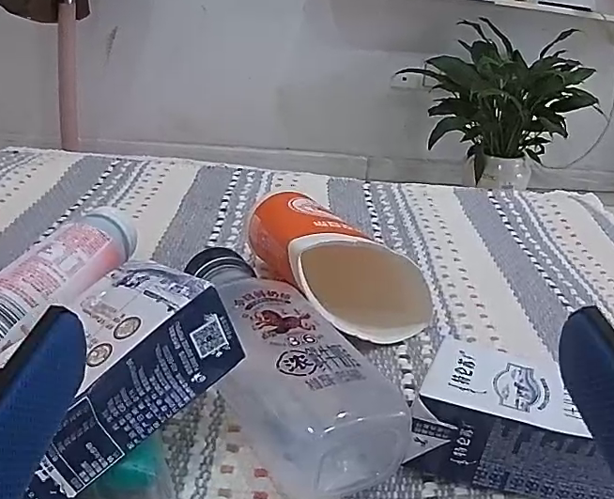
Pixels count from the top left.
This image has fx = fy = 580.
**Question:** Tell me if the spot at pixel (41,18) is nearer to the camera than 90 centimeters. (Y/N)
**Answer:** N.

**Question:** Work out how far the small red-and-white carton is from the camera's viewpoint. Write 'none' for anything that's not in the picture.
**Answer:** none

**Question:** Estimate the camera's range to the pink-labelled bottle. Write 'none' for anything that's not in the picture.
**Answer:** 25.5 centimeters.

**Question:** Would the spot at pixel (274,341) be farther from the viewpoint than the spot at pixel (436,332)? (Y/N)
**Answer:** N.

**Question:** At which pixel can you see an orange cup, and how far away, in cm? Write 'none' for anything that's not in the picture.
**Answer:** (341,270), 29.4 centimeters

